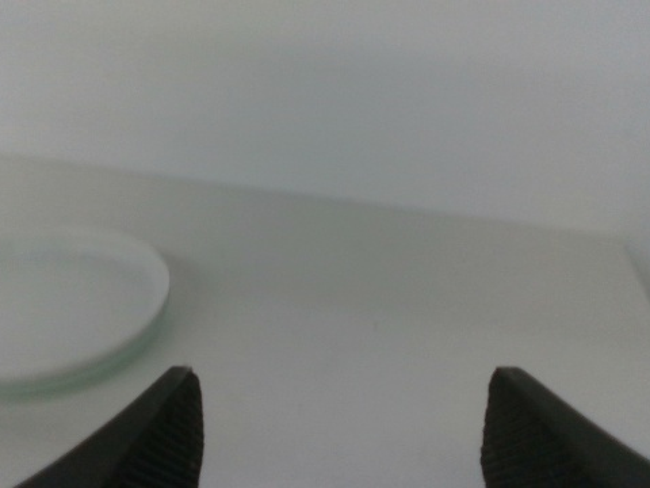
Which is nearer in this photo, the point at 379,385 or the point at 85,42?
the point at 379,385

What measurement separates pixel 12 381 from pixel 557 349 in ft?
1.242

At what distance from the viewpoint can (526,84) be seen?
0.584 meters

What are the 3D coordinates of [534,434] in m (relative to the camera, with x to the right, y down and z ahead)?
(0.033, 0.030, 0.098)

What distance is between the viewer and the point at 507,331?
0.479 meters

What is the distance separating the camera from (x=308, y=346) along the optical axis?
1.460 ft

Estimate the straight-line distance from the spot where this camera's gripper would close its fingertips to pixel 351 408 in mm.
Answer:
286

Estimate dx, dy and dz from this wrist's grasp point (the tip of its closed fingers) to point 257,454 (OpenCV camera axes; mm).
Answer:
(-43, 90, 238)

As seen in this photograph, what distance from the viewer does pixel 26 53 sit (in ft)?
2.136

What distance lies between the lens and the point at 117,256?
513 millimetres

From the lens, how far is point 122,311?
17.95 inches

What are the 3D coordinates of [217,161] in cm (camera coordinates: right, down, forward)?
(-12.0, -9.1, 67.8)

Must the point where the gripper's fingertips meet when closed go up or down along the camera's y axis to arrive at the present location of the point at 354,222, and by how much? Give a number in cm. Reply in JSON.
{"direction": "up", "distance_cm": 5.4}

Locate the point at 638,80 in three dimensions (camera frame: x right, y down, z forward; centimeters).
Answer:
(28.4, -14.8, 56.7)

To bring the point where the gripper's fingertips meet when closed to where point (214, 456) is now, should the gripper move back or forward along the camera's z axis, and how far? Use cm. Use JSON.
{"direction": "forward", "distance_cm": 23.4}

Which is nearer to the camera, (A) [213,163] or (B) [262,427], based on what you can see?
(B) [262,427]

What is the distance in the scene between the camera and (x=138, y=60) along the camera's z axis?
0.638 m

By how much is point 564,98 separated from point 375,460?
0.397 metres

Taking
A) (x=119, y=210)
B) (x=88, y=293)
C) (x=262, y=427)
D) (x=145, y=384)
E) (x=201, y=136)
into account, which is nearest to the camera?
(x=262, y=427)

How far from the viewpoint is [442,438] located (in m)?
0.379

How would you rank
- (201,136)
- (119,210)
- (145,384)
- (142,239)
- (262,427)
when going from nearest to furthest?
1. (262,427)
2. (145,384)
3. (142,239)
4. (119,210)
5. (201,136)

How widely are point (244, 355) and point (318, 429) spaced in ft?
0.273

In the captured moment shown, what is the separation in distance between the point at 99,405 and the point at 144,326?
0.067 m

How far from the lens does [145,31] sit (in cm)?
62.1

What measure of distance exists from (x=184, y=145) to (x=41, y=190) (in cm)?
15.6

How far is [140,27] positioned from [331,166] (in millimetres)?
240

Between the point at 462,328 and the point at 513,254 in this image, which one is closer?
the point at 462,328
